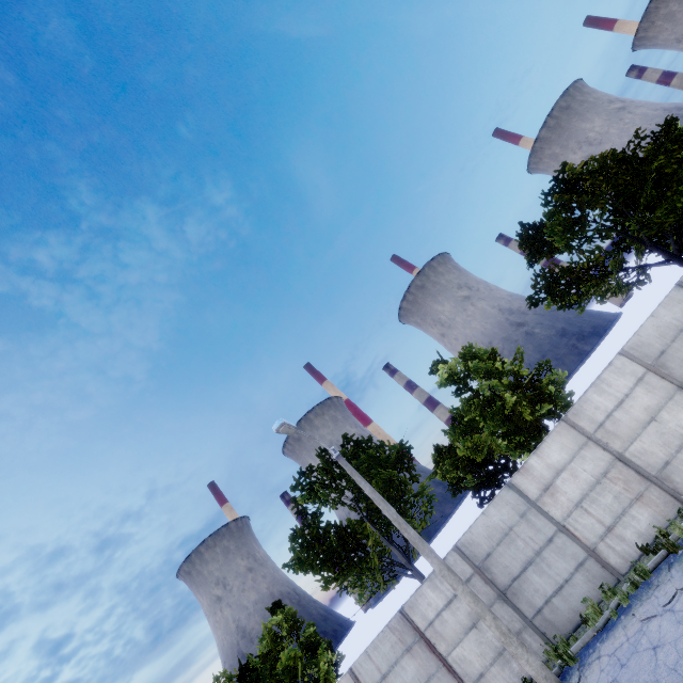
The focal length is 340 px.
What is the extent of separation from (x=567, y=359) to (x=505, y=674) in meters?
73.8

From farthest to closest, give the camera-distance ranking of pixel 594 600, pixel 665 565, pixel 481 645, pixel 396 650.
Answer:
pixel 396 650 > pixel 481 645 > pixel 594 600 > pixel 665 565

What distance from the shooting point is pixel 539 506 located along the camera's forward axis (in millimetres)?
11188

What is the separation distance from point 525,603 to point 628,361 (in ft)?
27.8

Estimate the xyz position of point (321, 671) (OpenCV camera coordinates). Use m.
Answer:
(-0.97, 16.22, 16.77)

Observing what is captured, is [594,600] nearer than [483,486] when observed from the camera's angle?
Yes

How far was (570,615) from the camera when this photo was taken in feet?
33.7

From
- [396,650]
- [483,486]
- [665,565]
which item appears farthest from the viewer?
[483,486]

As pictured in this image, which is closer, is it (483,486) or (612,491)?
(612,491)

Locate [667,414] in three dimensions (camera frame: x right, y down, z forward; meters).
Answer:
(10.11, 2.27, 10.59)

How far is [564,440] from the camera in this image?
37.5ft

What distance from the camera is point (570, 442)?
447 inches

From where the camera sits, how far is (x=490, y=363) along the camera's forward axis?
14250 mm

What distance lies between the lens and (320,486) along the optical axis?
659 inches

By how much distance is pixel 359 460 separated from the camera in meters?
16.4

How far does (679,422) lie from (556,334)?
74.2 metres

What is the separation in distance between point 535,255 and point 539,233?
161 cm

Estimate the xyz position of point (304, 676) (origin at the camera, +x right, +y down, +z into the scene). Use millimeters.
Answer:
(-1846, 16777, 17125)

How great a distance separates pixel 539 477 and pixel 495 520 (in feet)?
6.76

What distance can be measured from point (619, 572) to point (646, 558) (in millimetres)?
853

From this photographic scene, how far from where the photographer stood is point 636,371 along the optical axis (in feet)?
36.6

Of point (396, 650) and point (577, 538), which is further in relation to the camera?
point (396, 650)

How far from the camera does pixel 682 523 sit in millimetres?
9305
